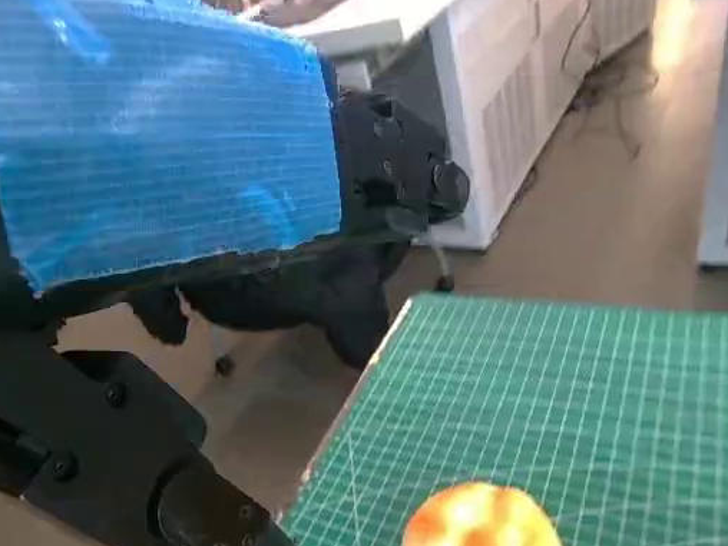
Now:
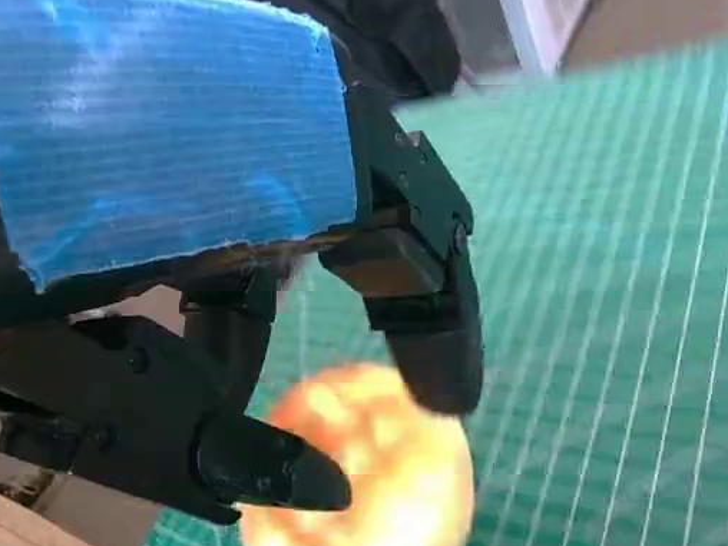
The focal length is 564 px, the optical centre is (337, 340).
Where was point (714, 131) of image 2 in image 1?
[660, 375]
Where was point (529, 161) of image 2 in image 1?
[531, 365]
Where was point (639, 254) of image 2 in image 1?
[615, 455]
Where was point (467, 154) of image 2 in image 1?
[482, 347]
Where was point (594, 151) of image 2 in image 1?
[579, 369]
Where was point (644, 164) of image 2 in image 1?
[614, 388]
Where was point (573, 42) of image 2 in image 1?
[508, 215]
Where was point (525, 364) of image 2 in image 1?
hidden
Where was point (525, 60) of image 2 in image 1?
[469, 224]
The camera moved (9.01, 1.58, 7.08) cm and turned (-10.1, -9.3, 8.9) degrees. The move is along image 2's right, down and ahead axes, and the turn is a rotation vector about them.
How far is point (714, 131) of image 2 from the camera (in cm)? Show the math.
Match in image 1: (660, 375)
Lens distortion: small
Corrected for the turn = (660, 375) rotated by (10.1, 9.3, -8.9) degrees = (794, 208)
Shift in x = 794 − 714 = 80 px
Pixels from centre = 794 − 337 = 457 px
Depth = (focal length × move right − pixels from centre × move ahead) / shift = (564 × 9.01 − 457 × 7.08) / 80 = (5081.64 − 3235.56) / 80 = 1846.08 / 80 = 23.1 cm
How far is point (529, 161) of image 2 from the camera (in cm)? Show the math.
Match in image 1: (531, 365)
Lens distortion: small
Corrected for the turn = (531, 365) rotated by (10.1, 9.3, -8.9) degrees = (637, 223)
Shift in x = 637 − 529 = 108 px
Pixels from centre = 637 − 337 = 300 px
Depth = (focal length × move right − pixels from centre × move ahead) / shift = (564 × 9.01 − 300 × 7.08) / 108 = (5081.64 − 2124) / 108 = 2957.64 / 108 = 27.4 cm
